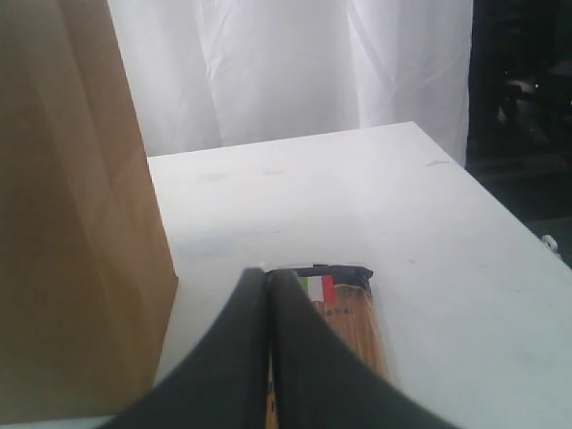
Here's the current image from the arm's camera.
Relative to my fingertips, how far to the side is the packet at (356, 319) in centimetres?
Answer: Right: 6.8 centimetres
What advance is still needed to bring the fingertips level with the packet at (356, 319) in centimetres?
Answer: Approx. 18.6 centimetres
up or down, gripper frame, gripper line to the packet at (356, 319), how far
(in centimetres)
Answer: Down: 14.2 centimetres
